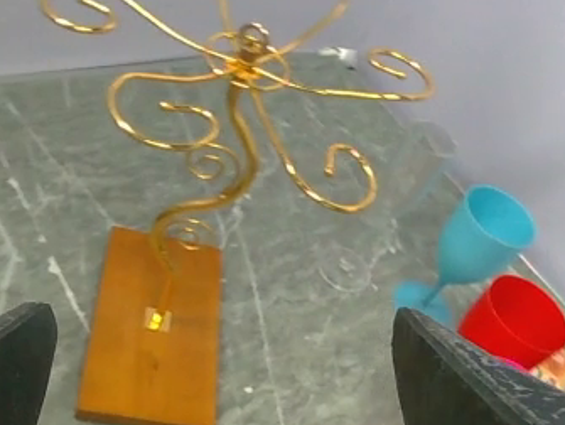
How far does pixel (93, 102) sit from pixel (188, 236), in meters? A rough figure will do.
Looks like 0.24 m.
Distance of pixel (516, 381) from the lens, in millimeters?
Maybe 108 mm.
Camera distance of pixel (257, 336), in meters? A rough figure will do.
It's about 0.68 m away.
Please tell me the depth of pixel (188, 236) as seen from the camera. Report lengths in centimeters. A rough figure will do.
That's 73 cm.
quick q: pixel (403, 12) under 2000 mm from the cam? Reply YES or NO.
YES
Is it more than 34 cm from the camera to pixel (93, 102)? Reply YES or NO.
YES
